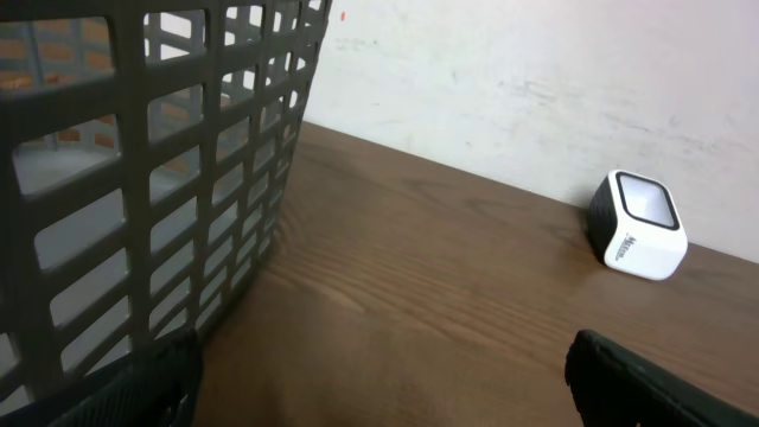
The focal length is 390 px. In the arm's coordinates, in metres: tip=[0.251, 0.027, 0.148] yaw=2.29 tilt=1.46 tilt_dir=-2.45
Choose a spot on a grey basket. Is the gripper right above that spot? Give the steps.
Grey basket: at (154, 88)
Going straight down, the gripper lands: below the image
Offset right in the image: about -0.075 m
Offset up in the image: about 0.048 m
Image right, in the arm's axes = (cos(yaw), sin(yaw)) = (cos(2.29), sin(2.29)) = (-0.659, 0.752)
Image up, in the arm's axes = (-sin(yaw), cos(yaw)) = (-0.752, -0.659)
Move = offset right * image right + offset up * image up = -0.075 * (-0.659, 0.752) + 0.048 * (-0.752, -0.659) = (0.013, -0.088) m
New position = tip + move = (0.251, 0.027) + (0.013, -0.088) = (0.264, -0.061) m
Length of the move = sqrt(0.013^2 + (-0.088)^2) = 0.089 m
Lined up (within 0.02 m)? 0.089 >= 0.02, so no
